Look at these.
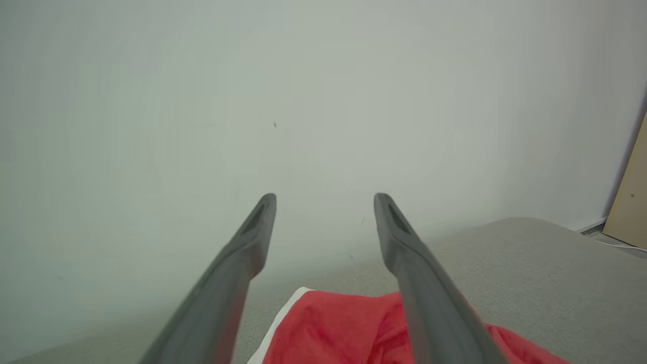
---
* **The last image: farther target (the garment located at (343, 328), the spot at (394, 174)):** The spot at (394, 174).
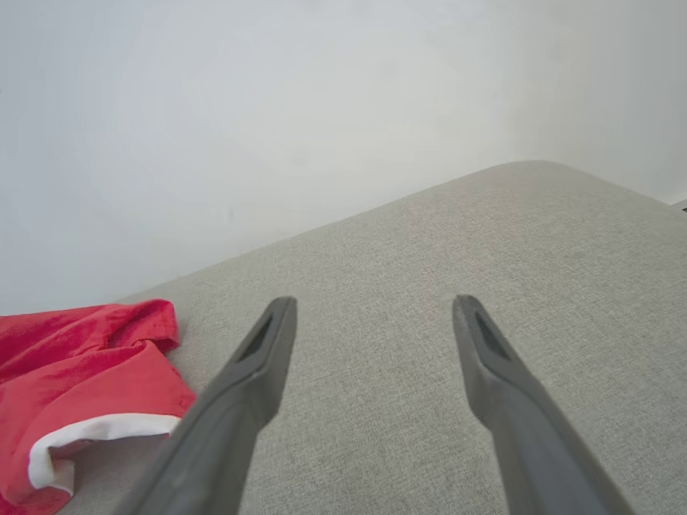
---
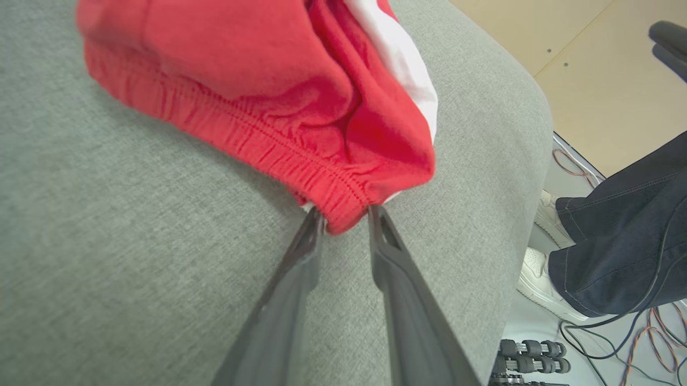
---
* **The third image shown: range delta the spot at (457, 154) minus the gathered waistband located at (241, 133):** 9 cm.
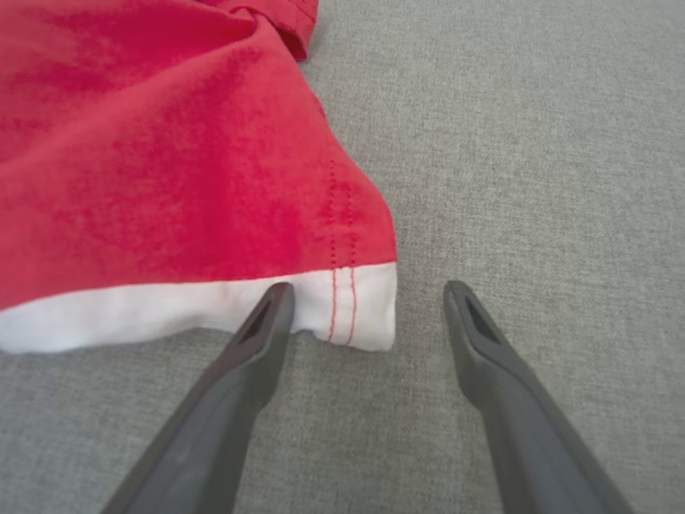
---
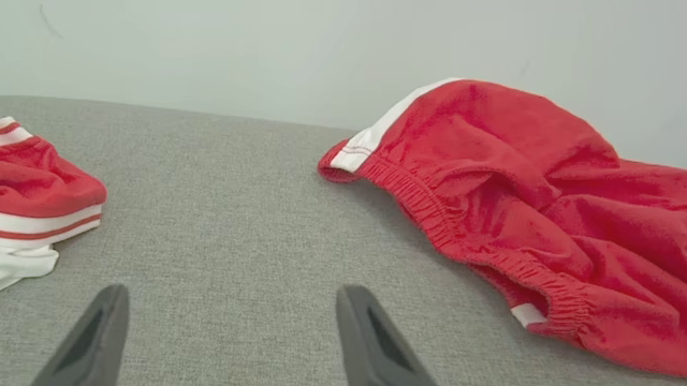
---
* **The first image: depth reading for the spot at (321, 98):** 45 cm.
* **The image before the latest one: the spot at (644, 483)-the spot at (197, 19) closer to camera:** The spot at (644, 483).
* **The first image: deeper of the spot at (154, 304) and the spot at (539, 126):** The spot at (539, 126).
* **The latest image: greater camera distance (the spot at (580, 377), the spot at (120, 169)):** The spot at (120, 169).
